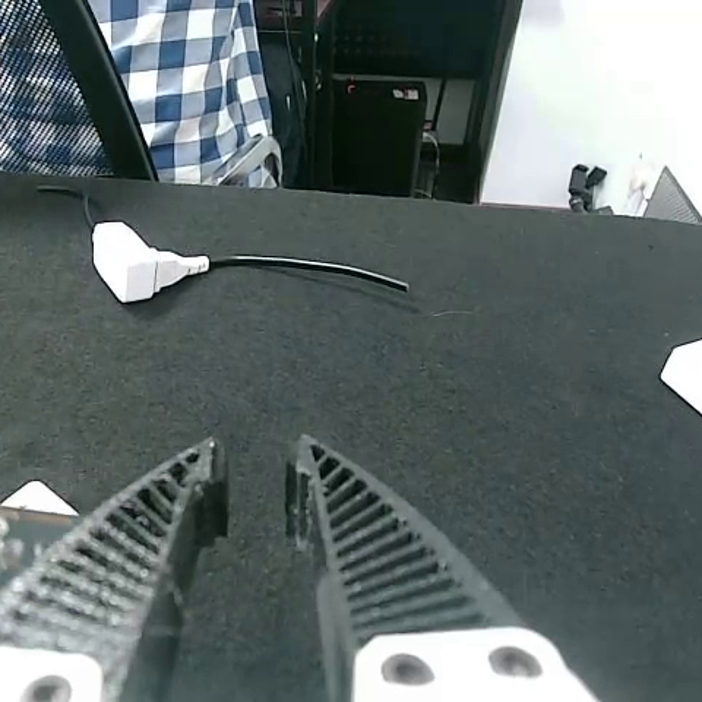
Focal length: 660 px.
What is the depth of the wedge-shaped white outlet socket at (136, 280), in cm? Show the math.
True size ≈ 3.5 cm
Opposite edges: (127, 304), (151, 245)
Size in the image = sqrt((151 - 127)^2 + (304 - 245)^2) = 64 px
Distance from the camera = focal length * true size / size in the image = 660 * 3.5 / 64 = 36.1 cm
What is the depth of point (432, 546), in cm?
9.9
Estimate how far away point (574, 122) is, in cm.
152.8
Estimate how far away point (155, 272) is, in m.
0.361
